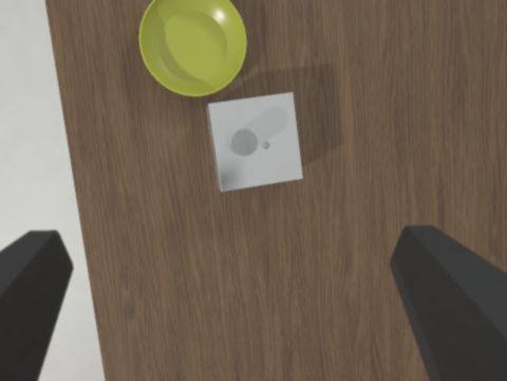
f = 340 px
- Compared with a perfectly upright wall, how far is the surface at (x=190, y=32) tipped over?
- About 90 degrees.
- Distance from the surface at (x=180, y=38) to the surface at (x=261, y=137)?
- About 117 mm.
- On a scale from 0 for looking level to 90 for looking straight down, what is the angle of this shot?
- About 77 degrees.
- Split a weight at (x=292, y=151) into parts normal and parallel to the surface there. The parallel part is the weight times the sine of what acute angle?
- About 0 degrees.
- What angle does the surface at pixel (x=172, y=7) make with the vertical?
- About 52 degrees.
